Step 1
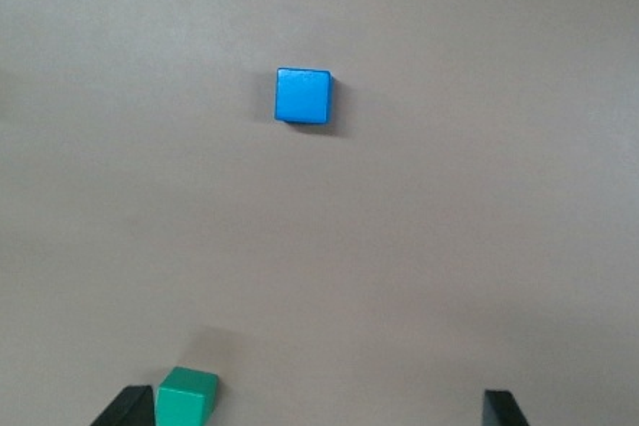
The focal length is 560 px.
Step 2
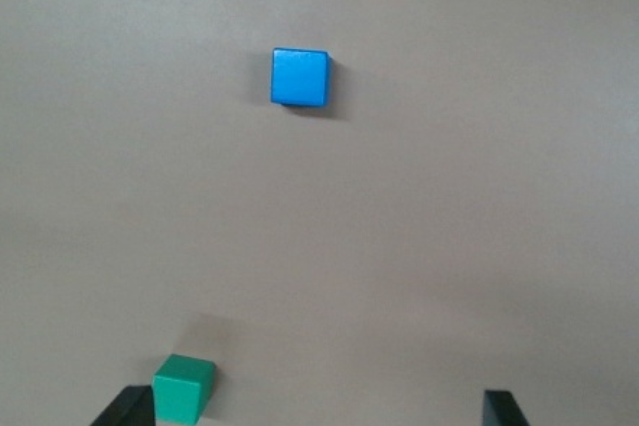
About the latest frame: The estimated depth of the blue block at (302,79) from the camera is 508 mm.
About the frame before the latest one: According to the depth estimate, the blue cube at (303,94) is 526 mm from the camera.
